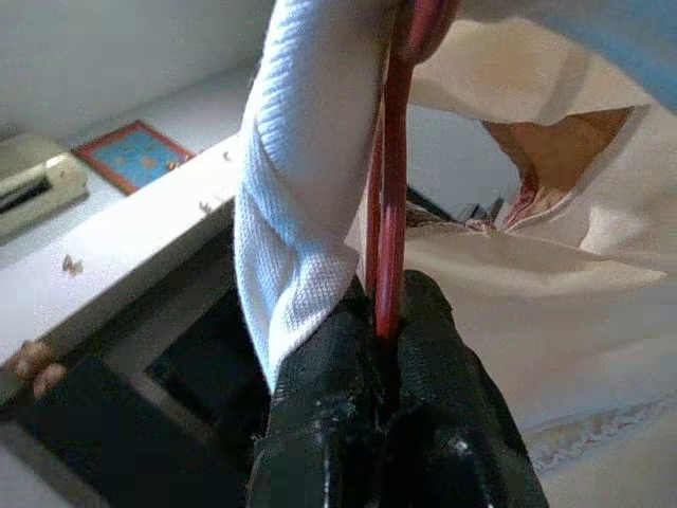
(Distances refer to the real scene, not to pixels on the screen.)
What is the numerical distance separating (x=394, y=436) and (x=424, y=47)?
0.058 meters

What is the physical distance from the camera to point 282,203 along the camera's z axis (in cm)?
7.0

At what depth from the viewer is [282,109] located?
6.5cm

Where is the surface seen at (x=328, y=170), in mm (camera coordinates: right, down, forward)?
(-1, -13, 71)

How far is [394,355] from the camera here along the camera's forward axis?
7.0 cm

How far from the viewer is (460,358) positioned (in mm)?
67

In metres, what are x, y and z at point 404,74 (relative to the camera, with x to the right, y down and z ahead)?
(0.011, -0.029, 0.072)

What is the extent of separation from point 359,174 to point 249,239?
0.072 ft

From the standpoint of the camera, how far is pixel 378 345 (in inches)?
2.73

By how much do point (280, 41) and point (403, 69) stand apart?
21 mm

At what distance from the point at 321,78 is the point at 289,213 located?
2.1 cm

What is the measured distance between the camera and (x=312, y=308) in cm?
7.2

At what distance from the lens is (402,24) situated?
0.066m

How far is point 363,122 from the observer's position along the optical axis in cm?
7.1

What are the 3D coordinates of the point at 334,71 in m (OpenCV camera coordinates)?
(0.000, -0.027, 0.065)

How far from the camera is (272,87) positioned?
64 millimetres
